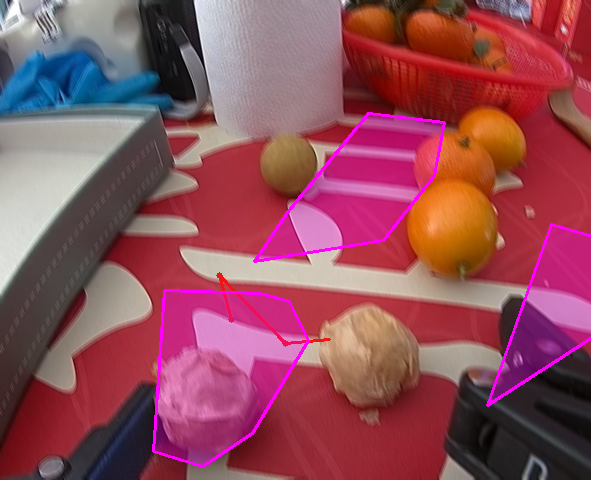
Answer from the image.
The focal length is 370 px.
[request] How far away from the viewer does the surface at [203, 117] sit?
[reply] approx. 0.231m
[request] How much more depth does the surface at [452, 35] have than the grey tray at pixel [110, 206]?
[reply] approx. 0.025m
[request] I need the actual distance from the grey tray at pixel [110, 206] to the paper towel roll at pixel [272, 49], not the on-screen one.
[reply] approx. 0.106m
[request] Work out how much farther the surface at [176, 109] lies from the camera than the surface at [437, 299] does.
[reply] approx. 0.107m
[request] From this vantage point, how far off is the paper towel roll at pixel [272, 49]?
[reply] approx. 0.168m
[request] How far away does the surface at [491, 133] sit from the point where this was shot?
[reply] approx. 0.162m
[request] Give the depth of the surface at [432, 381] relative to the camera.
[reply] approx. 0.110m
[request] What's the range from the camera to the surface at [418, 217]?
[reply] approx. 0.127m
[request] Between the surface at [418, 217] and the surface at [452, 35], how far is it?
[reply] approx. 0.127m
